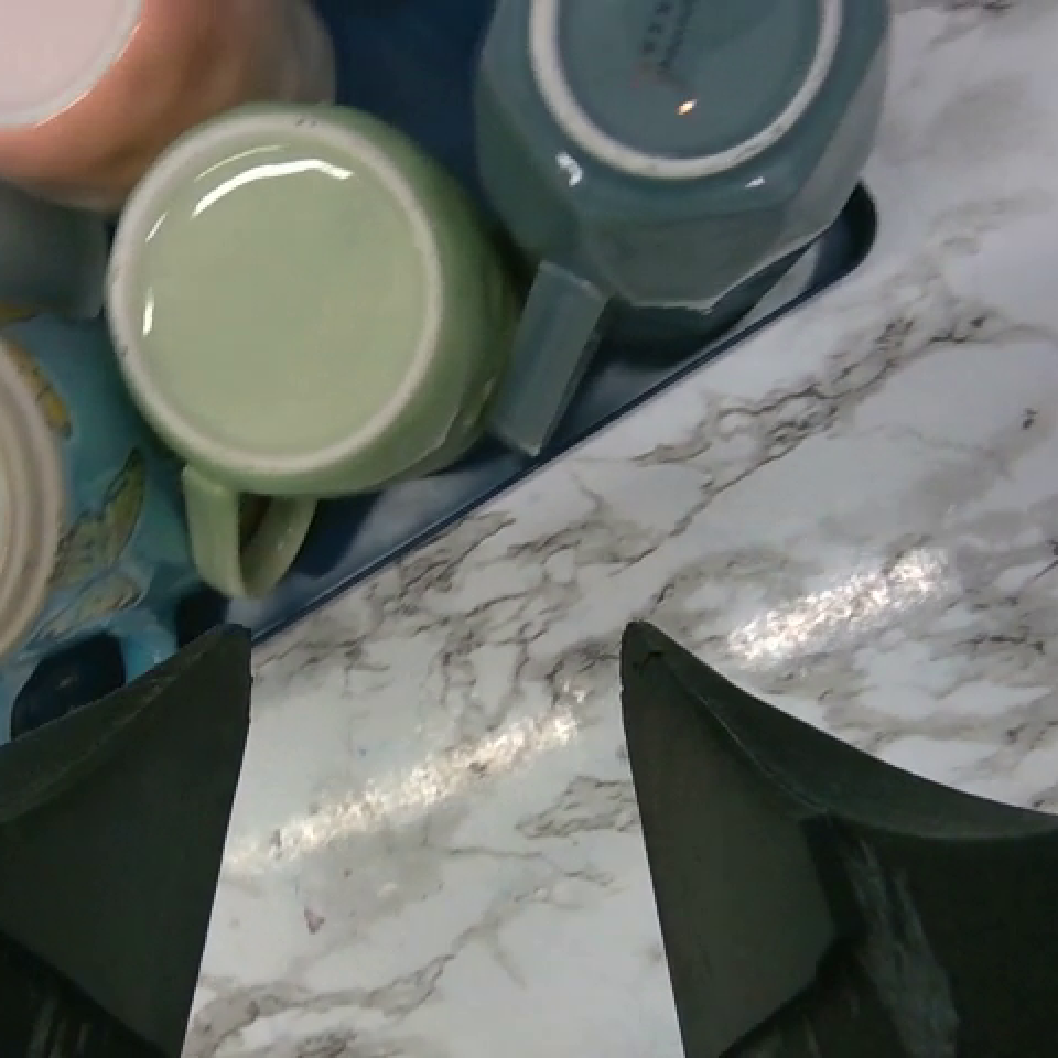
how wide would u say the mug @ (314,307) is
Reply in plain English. The mug @ (314,307) is roughly 0.083 m across.
